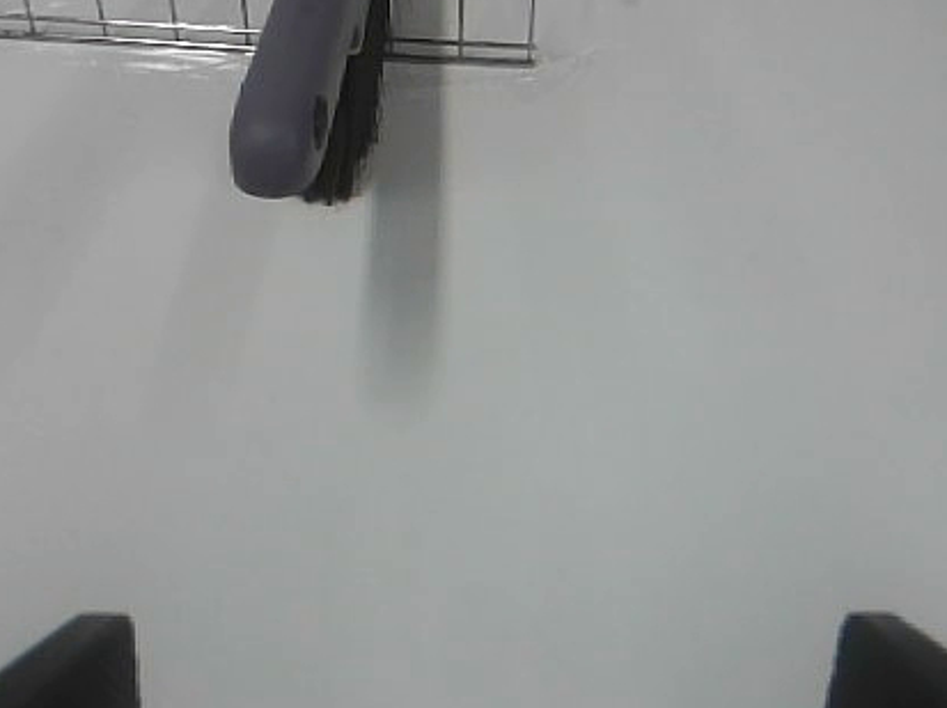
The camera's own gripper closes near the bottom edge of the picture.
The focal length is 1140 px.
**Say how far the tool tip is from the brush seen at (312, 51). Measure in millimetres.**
About 299mm straight-line.

